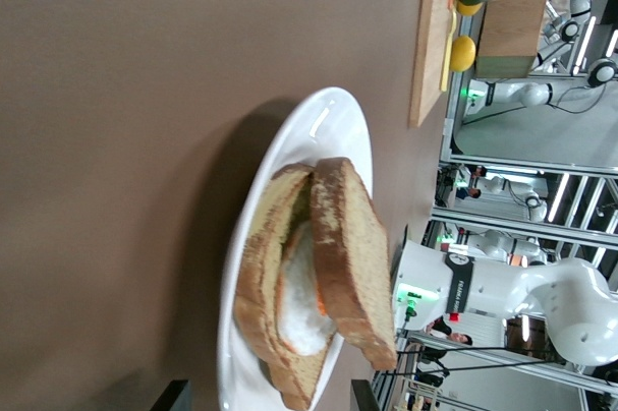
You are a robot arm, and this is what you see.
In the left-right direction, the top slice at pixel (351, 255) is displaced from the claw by 1.6in to the right.
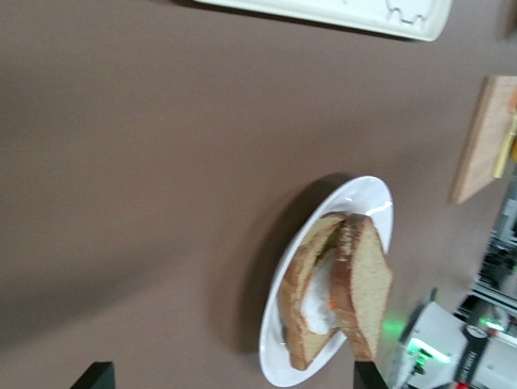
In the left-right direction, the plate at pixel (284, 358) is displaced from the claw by 1.3in to the right.
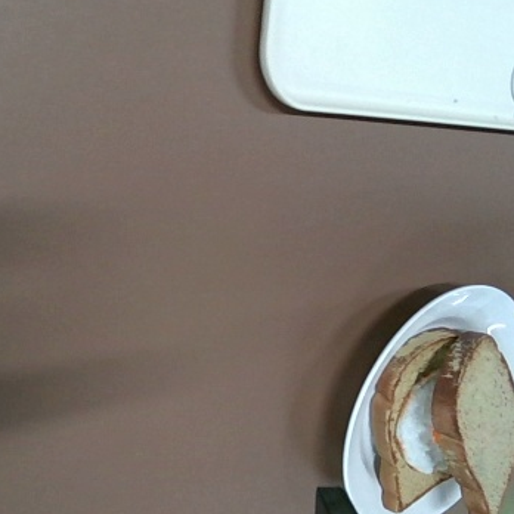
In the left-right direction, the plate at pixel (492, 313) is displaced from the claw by 10.6in to the right.
